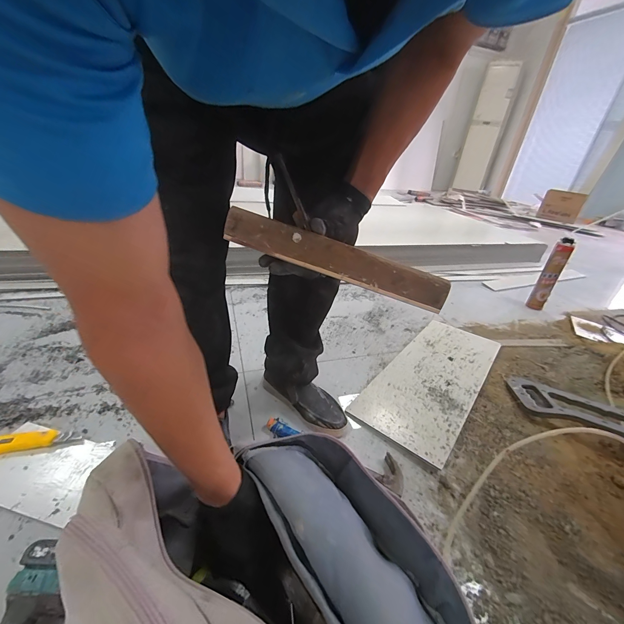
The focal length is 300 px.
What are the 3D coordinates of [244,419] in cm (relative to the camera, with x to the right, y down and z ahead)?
(-15.8, 25.0, 68.9)

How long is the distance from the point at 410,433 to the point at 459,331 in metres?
0.508

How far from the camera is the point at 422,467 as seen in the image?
23.82 inches

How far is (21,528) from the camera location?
44.4 centimetres

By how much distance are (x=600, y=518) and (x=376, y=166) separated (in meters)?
0.709

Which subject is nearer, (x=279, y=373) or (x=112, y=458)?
(x=112, y=458)

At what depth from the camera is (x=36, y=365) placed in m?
0.737

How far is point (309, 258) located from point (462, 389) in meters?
0.639

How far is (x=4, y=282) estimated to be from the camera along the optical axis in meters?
1.002

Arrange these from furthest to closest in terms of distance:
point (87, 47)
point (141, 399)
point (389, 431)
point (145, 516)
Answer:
point (389, 431), point (145, 516), point (141, 399), point (87, 47)

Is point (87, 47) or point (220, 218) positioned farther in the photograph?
point (220, 218)

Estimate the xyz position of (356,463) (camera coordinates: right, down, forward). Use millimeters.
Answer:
(63, 214, 417)

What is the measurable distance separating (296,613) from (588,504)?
1.823ft

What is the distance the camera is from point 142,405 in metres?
0.245

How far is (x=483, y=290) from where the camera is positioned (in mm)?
1396

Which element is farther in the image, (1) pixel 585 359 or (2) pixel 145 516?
(1) pixel 585 359

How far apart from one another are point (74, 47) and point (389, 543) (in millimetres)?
515

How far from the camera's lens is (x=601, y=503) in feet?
1.754

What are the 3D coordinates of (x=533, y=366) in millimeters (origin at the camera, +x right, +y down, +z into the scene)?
(671, 165, 894)

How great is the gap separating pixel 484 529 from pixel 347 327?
637mm

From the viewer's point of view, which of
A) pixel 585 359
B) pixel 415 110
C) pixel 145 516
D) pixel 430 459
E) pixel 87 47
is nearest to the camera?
pixel 87 47

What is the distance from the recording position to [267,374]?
0.742m

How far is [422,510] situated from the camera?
534mm
